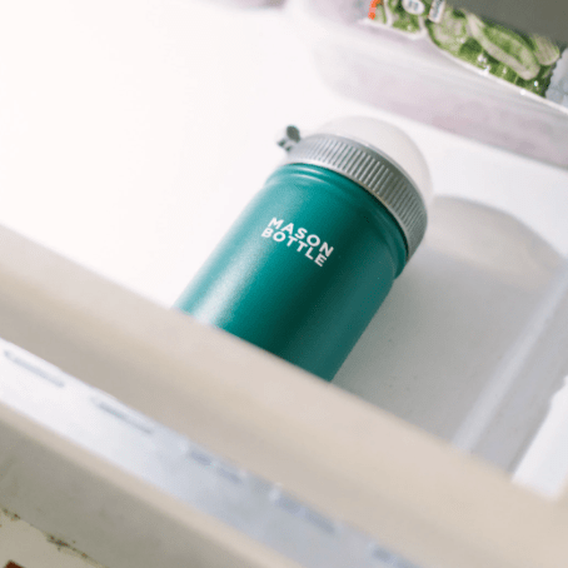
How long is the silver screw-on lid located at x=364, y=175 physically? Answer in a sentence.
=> The true length of the silver screw-on lid located at x=364, y=175, not its pixel size, is 7.6 centimetres.
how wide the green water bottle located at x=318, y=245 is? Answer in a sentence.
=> A grasp on the green water bottle located at x=318, y=245 requires a jaw opening of about 7.3 centimetres.
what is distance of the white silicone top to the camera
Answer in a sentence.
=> In camera coordinates, the white silicone top has a depth of 47.6 centimetres.
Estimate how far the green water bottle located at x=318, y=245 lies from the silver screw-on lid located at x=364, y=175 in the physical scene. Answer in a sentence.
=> The distance of the silver screw-on lid located at x=364, y=175 from the green water bottle located at x=318, y=245 is about 4.1 centimetres.
